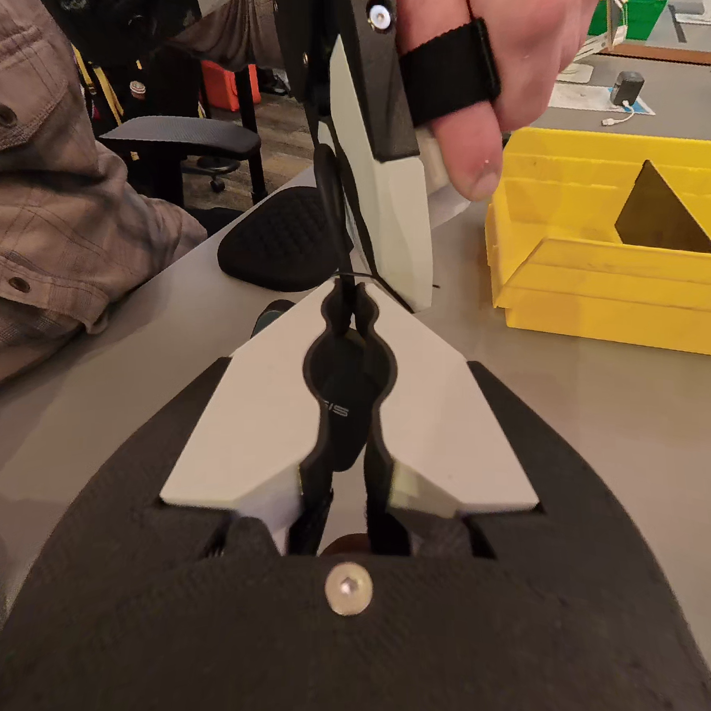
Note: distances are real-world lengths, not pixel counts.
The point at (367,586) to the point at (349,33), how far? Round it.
about 13 centimeters
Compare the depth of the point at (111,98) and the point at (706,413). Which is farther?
the point at (111,98)
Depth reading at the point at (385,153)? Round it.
about 11 centimeters
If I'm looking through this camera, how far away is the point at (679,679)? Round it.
about 5 centimeters
